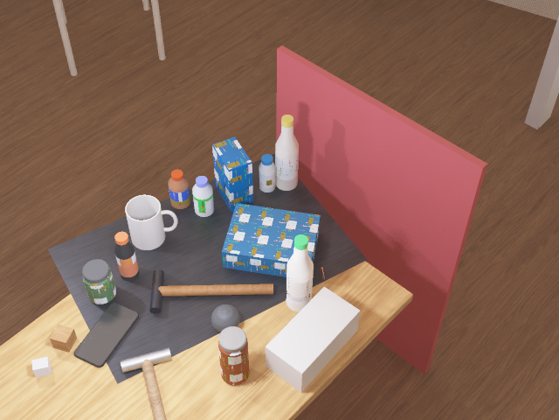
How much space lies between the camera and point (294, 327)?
1.737 meters

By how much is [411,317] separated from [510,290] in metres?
0.519

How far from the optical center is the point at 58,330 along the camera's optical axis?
1781 millimetres

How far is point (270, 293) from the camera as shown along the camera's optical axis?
188.2 cm

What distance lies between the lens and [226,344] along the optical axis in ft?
5.351

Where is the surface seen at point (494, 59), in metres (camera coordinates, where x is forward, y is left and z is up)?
(3.444, -0.936, 0.651)

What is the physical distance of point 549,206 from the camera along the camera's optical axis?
9.474 ft

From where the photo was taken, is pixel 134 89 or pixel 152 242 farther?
pixel 134 89

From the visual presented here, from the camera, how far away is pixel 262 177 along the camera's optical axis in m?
2.073

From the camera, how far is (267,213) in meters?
1.978

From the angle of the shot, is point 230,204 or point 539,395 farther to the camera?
point 539,395

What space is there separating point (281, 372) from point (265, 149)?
4.828 ft

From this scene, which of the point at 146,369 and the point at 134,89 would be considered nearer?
the point at 146,369

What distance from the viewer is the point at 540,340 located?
98.92 inches

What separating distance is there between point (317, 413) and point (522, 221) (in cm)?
106.3

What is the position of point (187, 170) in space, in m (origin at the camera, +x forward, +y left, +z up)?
(2.999, 0.349, 0.150)

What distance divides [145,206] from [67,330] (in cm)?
37.2
